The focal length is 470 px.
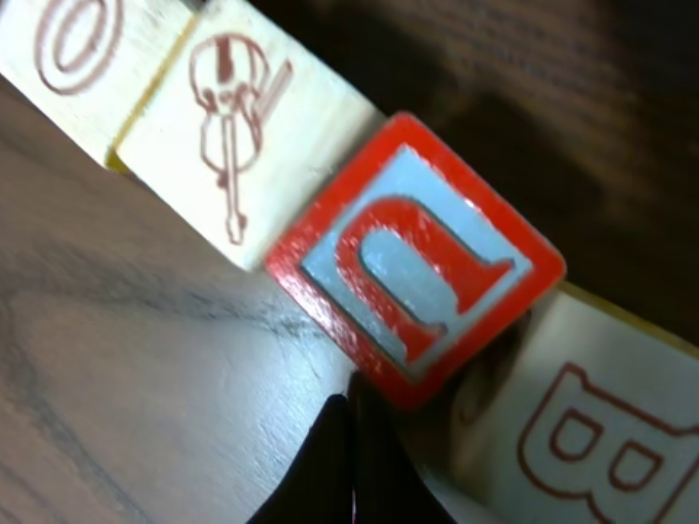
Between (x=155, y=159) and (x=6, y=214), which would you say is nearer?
(x=155, y=159)

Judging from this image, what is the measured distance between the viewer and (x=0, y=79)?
11.1 centimetres

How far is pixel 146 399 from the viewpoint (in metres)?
0.111

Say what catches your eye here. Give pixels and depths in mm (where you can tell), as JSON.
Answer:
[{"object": "violin-marked cube", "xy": [239, 133], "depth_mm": 67}, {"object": "red-outlined letter cube", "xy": [414, 262], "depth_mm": 63}, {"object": "ring-marked cube", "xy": [64, 51]}]

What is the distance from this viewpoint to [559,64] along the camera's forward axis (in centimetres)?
8.2

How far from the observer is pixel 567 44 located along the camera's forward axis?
0.267ft

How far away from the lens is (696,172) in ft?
0.259

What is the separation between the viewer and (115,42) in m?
0.069

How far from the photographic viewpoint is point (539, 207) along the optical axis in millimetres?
85

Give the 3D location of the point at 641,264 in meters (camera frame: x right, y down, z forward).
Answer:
(0.051, 0.000, 0.083)

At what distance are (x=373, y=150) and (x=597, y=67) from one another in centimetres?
4.8

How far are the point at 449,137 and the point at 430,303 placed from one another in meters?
0.039

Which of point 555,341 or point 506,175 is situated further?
point 506,175

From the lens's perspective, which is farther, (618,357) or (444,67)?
(444,67)

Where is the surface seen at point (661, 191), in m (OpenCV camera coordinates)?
(0.053, -0.012, 0.081)

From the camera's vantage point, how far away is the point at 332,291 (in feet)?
0.216
